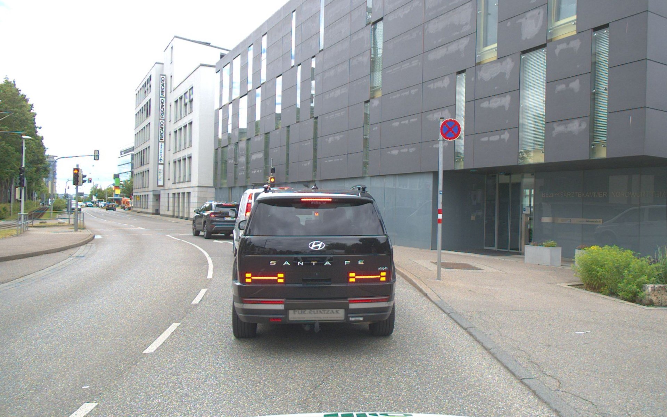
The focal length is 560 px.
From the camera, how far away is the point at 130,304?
8.94m

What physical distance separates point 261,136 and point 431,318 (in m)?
31.5

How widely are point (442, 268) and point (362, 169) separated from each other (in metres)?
12.6

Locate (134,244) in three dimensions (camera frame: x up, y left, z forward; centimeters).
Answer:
(-150, 824, 2265)

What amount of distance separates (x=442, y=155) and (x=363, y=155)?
226 inches

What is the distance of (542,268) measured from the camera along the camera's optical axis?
14.1 meters

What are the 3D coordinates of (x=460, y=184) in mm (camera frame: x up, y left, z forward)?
(736, -4576, 21173)

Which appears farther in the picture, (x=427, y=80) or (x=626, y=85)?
(x=427, y=80)

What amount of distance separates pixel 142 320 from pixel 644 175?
588 inches

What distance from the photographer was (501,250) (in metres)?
20.8

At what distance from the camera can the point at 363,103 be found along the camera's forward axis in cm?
2510

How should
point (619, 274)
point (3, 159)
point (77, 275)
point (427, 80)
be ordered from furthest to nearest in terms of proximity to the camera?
1. point (3, 159)
2. point (427, 80)
3. point (77, 275)
4. point (619, 274)

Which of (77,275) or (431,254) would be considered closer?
(77,275)

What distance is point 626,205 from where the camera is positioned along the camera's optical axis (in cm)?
1705

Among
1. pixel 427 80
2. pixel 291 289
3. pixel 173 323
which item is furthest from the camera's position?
pixel 427 80

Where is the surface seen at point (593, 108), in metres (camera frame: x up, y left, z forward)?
(2.36, -6.57, 14.48)

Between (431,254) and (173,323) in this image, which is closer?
(173,323)

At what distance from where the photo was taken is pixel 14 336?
22.3 ft

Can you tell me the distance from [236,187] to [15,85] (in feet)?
112

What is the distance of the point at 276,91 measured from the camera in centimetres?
3549

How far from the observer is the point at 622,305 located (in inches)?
352

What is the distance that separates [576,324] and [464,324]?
1435 mm

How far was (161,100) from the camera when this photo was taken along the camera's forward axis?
71.3 m
